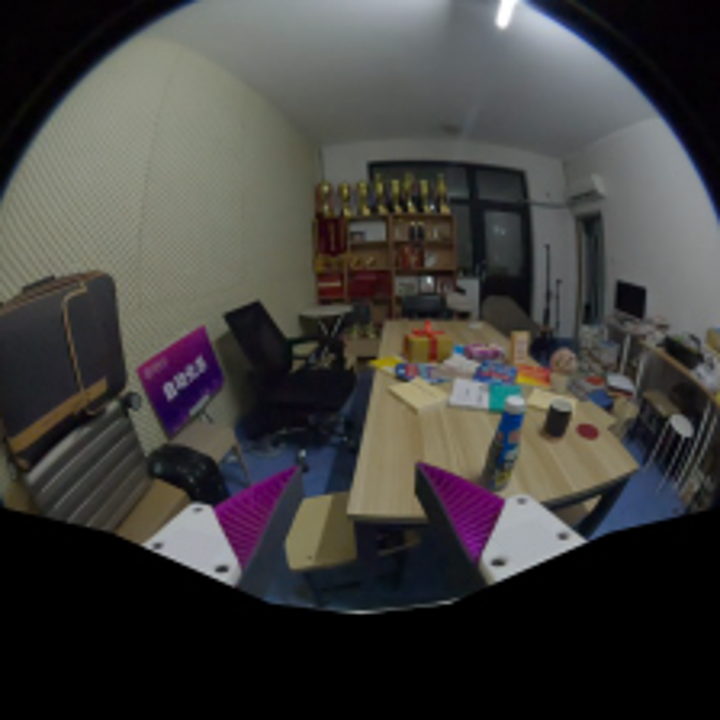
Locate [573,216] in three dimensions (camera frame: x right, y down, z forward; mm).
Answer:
(3246, -2166, 2891)

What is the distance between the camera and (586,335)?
7.027 ft

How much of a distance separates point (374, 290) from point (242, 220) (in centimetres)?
215.4

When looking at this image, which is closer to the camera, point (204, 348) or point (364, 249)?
point (204, 348)

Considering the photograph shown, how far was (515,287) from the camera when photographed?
357.8 centimetres

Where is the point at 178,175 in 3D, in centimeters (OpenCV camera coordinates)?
(-106.4, -106.3, 107.4)

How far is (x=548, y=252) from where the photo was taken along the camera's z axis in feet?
10.70

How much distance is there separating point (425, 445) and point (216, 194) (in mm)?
1946

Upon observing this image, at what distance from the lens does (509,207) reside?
318.9 centimetres

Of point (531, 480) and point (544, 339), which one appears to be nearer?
point (531, 480)

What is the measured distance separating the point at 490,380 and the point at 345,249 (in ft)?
9.84

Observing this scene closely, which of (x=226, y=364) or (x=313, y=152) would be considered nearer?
(x=226, y=364)

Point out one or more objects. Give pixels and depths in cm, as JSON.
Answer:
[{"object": "table", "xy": [435, 451], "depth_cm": 70.5}, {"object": "purple sign", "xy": [184, 377], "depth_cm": 139.2}, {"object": "black office chair", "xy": [284, 371], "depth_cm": 194.8}]

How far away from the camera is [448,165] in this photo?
3.12 meters

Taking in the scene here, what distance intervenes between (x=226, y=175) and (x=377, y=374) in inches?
70.07

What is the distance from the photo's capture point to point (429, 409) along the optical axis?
910mm

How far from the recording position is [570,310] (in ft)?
11.39

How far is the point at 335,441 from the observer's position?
6.149 ft
